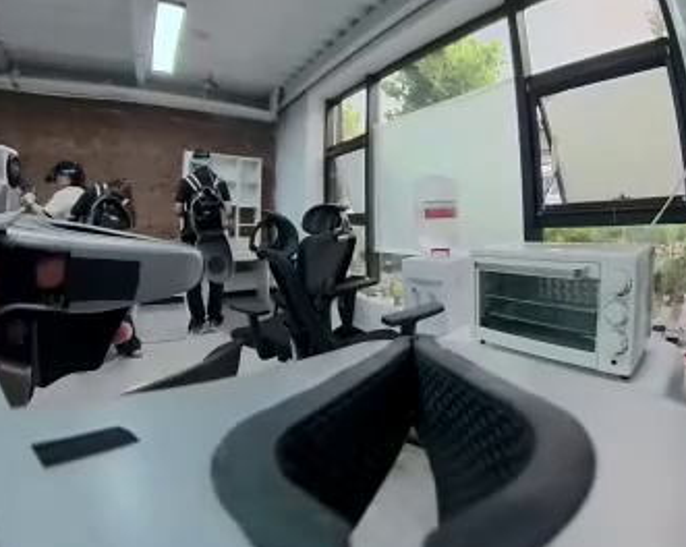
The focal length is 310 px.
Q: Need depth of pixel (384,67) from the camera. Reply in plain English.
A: The depth of pixel (384,67) is 2565 millimeters.
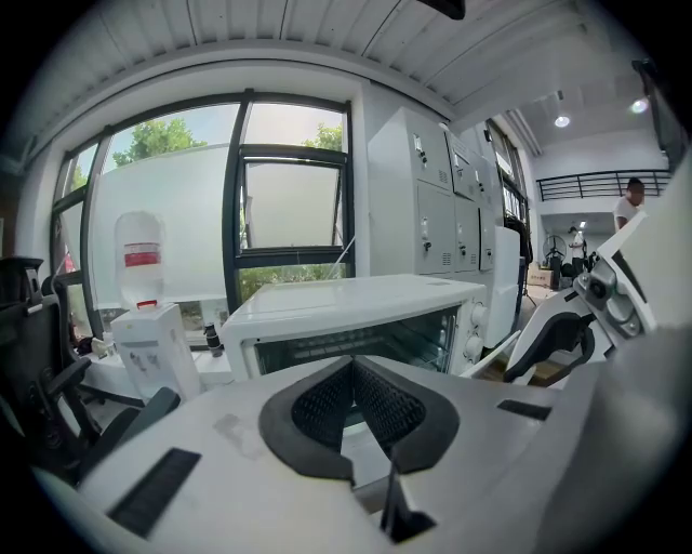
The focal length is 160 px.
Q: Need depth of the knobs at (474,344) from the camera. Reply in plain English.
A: The depth of the knobs at (474,344) is 251 millimeters.
